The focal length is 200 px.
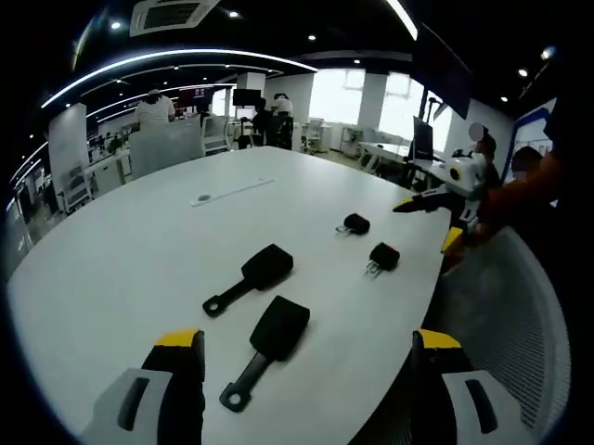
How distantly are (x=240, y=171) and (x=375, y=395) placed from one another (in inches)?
27.44

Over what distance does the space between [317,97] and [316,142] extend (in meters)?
1.574

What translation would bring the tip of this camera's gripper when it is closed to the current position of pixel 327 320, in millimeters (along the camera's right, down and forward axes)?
(26, 54, 127)

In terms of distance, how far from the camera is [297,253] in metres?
0.339

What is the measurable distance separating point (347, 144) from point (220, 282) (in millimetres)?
4533

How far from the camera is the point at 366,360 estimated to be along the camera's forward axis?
7.82 inches

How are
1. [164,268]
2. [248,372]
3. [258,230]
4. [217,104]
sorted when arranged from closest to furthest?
[248,372] → [164,268] → [258,230] → [217,104]

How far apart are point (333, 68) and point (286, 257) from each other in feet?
17.932

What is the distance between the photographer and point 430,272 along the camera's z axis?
330mm

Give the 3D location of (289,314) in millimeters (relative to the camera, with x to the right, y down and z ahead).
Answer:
(-18, 91, 213)

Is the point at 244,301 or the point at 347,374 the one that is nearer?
the point at 347,374

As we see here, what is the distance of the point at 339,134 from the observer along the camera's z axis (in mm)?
4259

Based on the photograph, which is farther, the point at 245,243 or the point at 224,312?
the point at 245,243

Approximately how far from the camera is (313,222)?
0.421 metres

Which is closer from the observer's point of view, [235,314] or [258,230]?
[235,314]

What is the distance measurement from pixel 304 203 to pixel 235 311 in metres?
0.324

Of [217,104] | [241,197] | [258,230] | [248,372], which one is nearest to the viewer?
[248,372]

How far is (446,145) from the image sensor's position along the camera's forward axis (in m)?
2.857

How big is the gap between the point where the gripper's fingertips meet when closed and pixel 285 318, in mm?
103

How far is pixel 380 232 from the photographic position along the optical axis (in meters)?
0.422

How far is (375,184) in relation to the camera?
2.248 feet

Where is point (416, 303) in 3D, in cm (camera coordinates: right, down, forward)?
(18.1, 11.1, 27.0)

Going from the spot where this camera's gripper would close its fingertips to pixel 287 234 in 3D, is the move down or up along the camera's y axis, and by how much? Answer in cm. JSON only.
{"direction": "up", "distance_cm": 6.2}

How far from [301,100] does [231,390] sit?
5.978 metres

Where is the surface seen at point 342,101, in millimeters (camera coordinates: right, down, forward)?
(923, -3346, 4000)

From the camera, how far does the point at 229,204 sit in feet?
1.465

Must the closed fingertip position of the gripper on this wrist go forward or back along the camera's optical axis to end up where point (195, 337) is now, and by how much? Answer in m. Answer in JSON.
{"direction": "back", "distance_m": 0.039}
